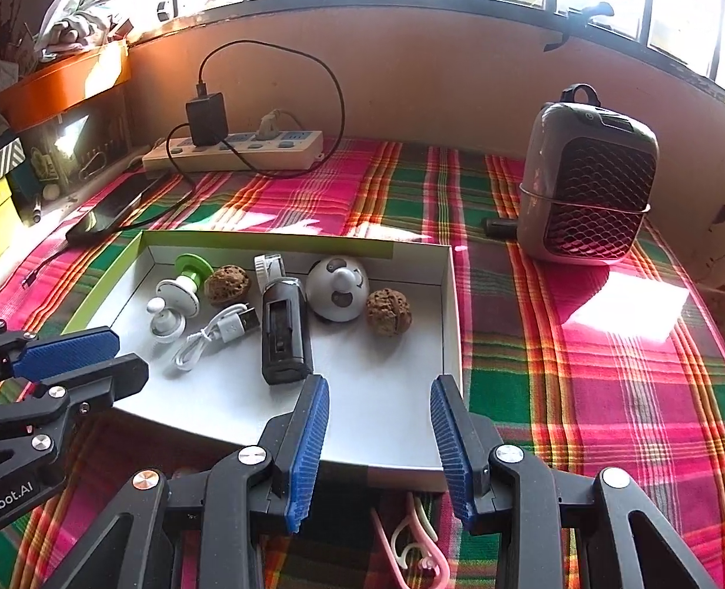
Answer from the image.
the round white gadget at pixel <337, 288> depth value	22.4 centimeters
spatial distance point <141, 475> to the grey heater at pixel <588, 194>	29.2 centimeters
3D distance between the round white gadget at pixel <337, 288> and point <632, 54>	48.6 centimeters
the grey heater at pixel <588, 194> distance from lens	22.1 centimeters
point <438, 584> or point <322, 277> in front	Point <438, 584>
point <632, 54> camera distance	29.4 centimeters
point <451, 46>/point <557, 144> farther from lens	Point <451, 46>
